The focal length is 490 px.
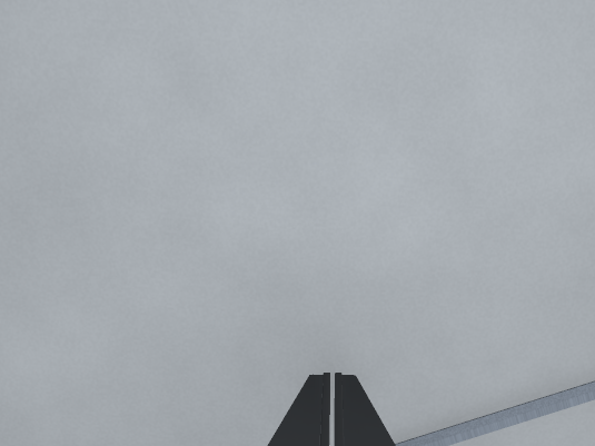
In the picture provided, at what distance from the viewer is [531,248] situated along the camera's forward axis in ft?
0.350

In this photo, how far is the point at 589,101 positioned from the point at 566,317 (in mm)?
49

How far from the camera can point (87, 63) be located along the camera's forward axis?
0.106 meters

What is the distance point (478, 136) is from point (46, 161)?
0.307ft

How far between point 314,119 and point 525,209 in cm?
5.1

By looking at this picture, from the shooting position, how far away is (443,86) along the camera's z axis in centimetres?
10.2

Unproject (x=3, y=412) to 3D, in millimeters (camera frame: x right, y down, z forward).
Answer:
(-70, 45, 123)

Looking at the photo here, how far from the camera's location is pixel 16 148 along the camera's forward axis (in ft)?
0.363

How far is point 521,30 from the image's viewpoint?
0.099m

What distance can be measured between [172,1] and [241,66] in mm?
18

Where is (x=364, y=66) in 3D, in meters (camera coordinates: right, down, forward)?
(0.014, -0.033, 0.102)

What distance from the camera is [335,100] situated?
10.4 cm

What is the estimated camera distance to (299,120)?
0.105 m

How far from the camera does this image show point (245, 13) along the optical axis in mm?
102

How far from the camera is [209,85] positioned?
0.345 feet

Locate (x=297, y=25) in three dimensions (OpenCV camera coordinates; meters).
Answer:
(0.000, -0.041, 0.102)
